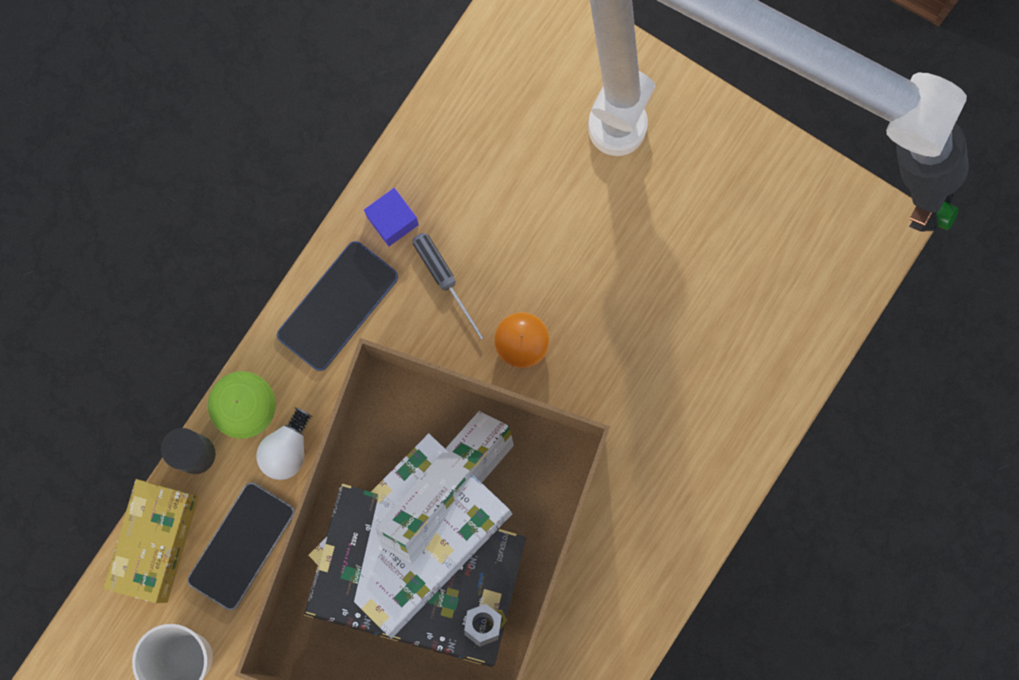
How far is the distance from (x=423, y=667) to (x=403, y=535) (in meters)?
0.197

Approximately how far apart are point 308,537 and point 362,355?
0.231 metres

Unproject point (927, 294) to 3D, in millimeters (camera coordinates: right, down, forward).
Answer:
(650, -71, 2805)

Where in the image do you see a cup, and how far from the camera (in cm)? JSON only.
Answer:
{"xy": [172, 654], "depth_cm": 210.7}

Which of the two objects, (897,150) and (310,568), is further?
(310,568)

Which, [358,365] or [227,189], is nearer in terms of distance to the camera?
[358,365]

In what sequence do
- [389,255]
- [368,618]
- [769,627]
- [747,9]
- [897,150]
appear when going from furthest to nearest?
[769,627], [389,255], [368,618], [897,150], [747,9]

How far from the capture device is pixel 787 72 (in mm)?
2854

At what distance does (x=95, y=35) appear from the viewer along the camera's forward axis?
2871mm

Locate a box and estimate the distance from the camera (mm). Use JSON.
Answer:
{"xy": [150, 542], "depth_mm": 2059}

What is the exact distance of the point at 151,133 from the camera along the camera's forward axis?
2848mm

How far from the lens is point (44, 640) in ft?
6.937

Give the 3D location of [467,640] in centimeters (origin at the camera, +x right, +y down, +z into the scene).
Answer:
(-4.7, 34.0, 204.1)

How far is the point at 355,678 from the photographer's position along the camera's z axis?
82.79 inches

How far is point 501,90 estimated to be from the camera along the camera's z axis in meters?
2.200

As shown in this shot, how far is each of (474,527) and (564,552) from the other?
0.352 ft

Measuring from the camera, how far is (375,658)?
210.6 centimetres

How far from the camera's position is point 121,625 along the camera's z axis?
6.943 ft

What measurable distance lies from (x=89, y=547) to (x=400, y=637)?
35.47 inches
